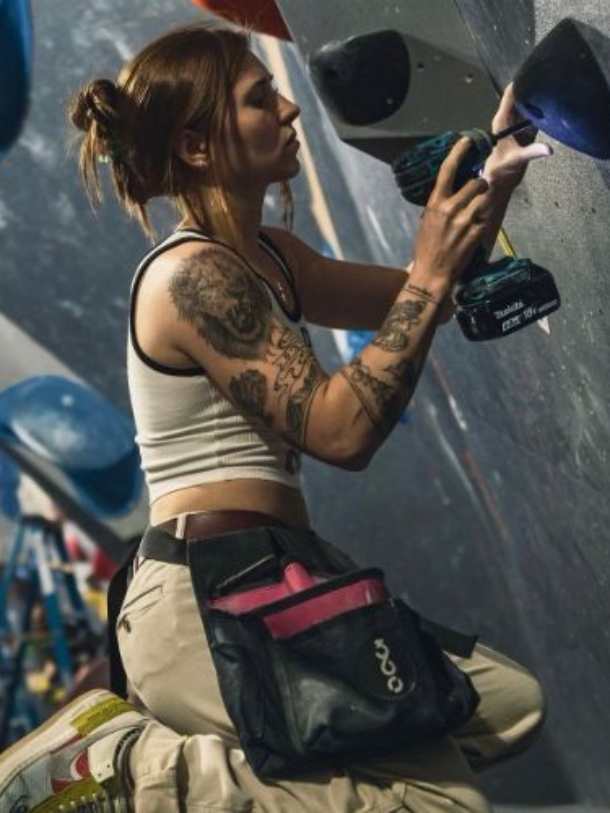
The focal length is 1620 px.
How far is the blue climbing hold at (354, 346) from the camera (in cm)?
407.8
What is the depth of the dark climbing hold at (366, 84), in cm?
245.3
